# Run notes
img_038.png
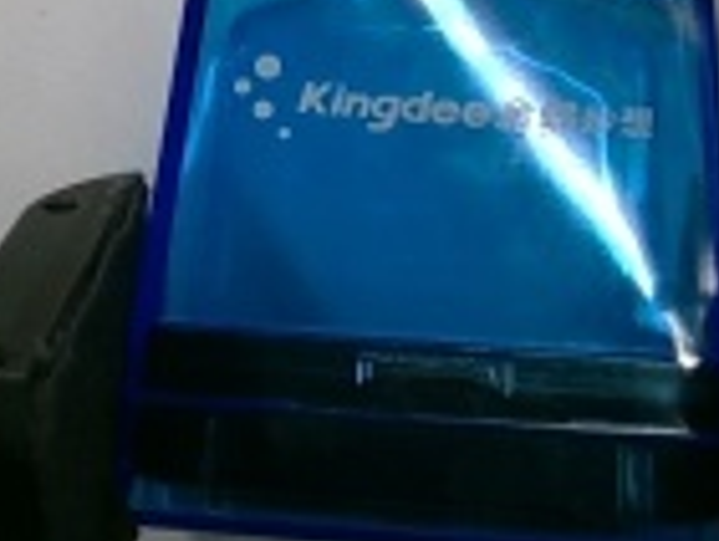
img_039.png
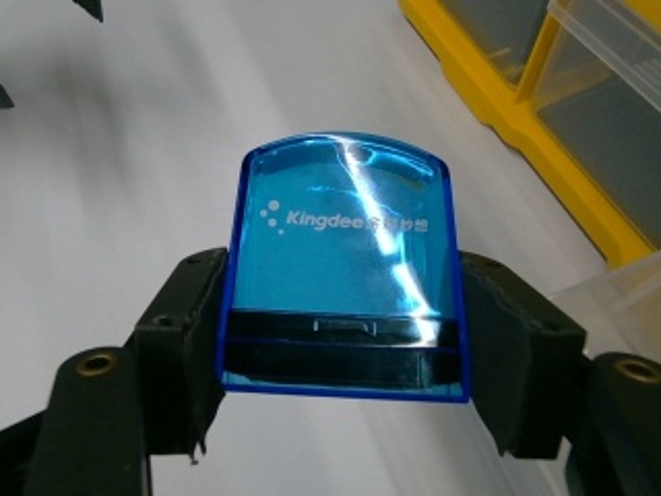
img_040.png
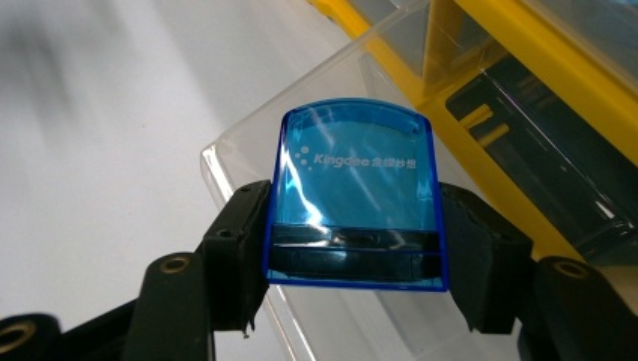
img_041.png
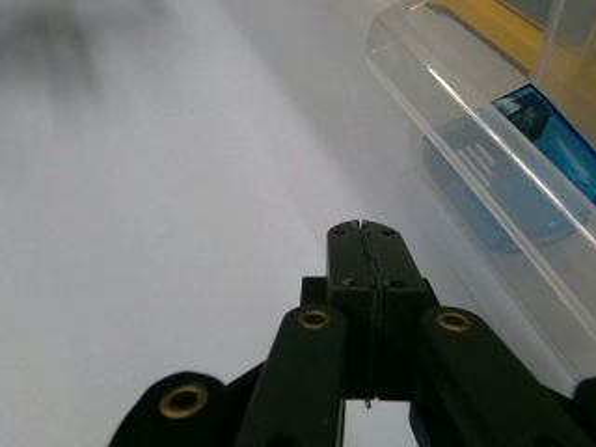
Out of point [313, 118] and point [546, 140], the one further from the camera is point [313, 118].
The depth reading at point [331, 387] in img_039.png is 0.08 m.
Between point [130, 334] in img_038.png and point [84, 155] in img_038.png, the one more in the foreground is point [130, 334] in img_038.png.
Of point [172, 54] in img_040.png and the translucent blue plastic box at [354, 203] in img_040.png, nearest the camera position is the translucent blue plastic box at [354, 203] in img_040.png.
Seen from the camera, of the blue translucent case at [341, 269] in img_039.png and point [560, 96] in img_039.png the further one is point [560, 96] in img_039.png.
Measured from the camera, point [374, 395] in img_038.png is 0.08 m away.
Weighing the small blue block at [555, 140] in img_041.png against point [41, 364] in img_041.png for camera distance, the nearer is the small blue block at [555, 140] in img_041.png.
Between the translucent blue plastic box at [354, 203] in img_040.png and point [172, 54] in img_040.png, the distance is 0.27 m.
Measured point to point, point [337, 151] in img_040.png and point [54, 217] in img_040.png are 0.29 m apart.
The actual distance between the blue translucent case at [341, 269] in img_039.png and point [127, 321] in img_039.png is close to 0.21 m.
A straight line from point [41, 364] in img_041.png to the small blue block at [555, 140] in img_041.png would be 0.26 m long.
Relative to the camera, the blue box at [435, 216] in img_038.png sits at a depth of 0.08 m.
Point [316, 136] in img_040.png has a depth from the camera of 0.09 m.
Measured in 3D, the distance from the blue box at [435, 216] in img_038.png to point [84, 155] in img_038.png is 0.05 m.
